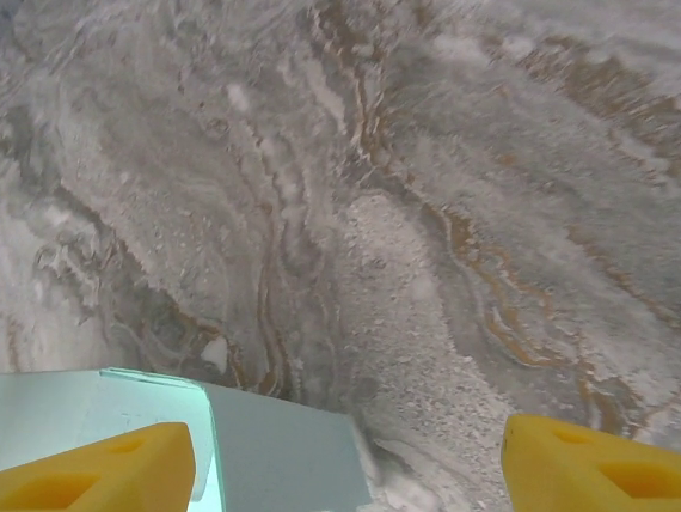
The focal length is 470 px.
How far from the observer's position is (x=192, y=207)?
1.045ft

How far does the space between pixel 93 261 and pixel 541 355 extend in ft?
1.037

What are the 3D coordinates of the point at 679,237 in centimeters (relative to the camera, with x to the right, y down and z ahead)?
(13.5, -0.7, 18.3)

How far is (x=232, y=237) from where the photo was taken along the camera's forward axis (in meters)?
0.294

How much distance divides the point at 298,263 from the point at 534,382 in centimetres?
13.6

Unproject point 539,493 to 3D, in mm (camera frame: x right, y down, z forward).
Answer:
(34, 40, 78)

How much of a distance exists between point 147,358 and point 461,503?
0.678 ft

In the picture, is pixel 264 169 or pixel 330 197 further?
pixel 264 169

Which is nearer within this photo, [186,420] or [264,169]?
[186,420]

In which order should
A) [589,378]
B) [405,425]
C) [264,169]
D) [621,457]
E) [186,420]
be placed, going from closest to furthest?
[621,457] → [186,420] → [589,378] → [405,425] → [264,169]

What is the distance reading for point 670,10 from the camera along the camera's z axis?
0.695ft

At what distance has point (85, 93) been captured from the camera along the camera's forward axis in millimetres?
434

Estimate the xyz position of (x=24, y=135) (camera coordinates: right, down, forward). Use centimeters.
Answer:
(-31.6, -12.0, 46.5)

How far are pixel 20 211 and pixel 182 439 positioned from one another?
0.433m

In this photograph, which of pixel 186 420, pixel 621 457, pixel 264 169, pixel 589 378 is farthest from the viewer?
pixel 264 169

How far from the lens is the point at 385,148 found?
260mm

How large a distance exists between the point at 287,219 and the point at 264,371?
0.088 meters

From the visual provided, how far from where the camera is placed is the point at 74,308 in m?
0.346

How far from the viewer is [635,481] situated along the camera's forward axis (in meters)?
0.070

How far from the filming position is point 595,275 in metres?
0.193

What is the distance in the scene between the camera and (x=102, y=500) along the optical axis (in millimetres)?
63

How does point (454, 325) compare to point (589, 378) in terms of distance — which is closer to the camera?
point (589, 378)

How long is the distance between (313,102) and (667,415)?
0.244 m
